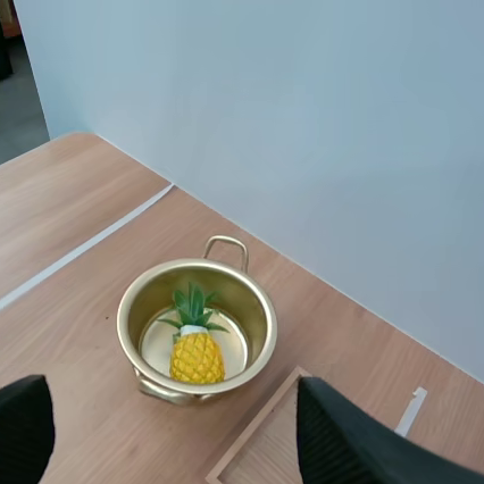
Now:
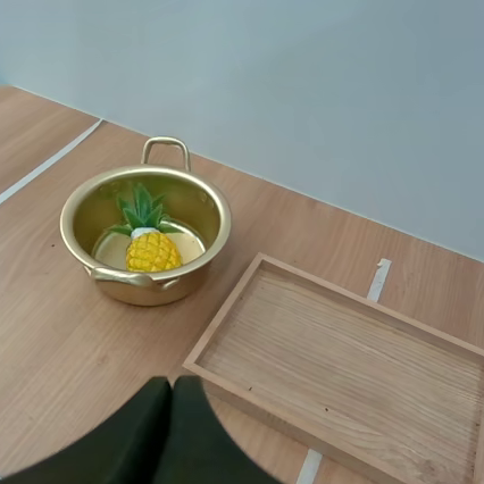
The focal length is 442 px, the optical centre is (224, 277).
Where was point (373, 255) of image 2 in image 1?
[410, 381]
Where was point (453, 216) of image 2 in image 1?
out of view
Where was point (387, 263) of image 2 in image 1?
[423, 393]
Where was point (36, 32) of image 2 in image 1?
[128, 98]
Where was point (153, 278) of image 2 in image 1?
[193, 393]
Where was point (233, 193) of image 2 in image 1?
[284, 287]
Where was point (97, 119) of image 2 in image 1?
[168, 183]
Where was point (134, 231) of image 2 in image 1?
[183, 327]
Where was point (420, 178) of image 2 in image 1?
[473, 320]
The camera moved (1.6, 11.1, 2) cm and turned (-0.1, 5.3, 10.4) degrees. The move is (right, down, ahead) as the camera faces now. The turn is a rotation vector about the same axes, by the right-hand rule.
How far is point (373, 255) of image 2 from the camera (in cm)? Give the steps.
Match in image 1: (410, 381)
Lens distortion: small
With the camera's turn undone = (410, 381) rotated by (0.1, -5.3, -10.4) degrees = (379, 346)
Parallax in y = 346 - 255 = 91 px
Pixels from centre = 346 - 277 = 69 px
Depth = (focal length · move down - pixels from centre · move ahead) / parallax = (442 · 11.1 - 69 · 2) / 91 = (4906.2 - 138) / 91 = 4768.2 / 91 = 52.4 cm
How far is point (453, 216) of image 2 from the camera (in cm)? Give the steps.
Match in image 1: out of view, so can't triangulate
Depth by eye ≈ 50.6 cm
